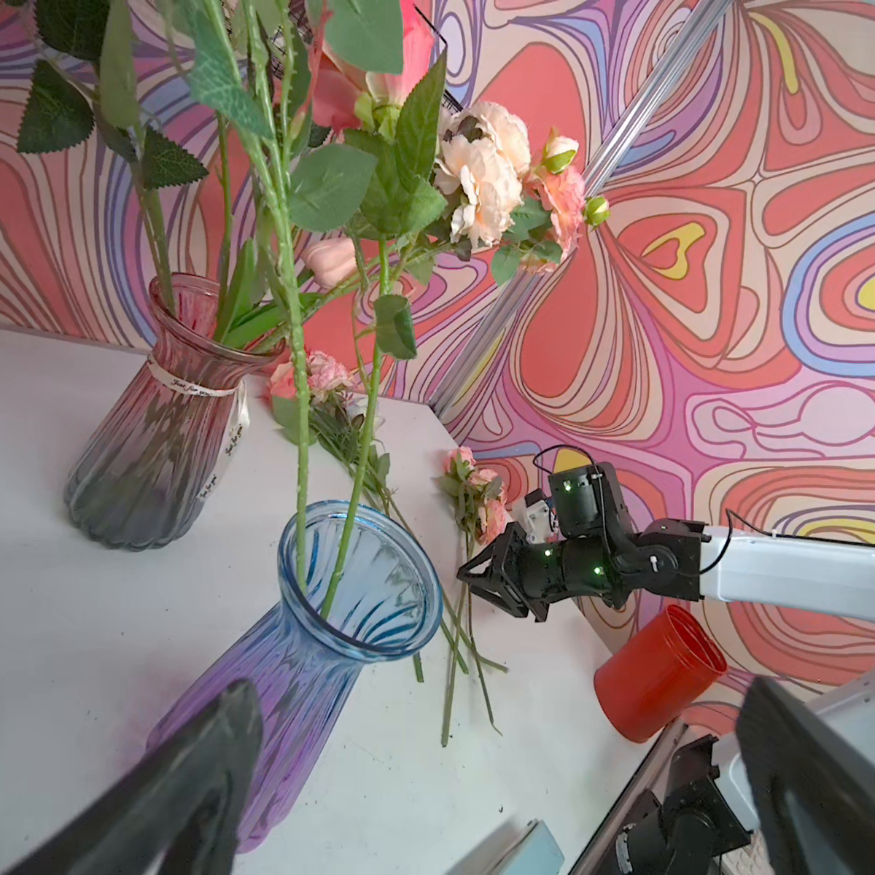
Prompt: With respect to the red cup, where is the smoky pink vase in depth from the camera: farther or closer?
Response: closer

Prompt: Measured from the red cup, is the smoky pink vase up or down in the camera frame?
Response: up

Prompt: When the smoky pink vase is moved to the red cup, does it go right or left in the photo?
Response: right

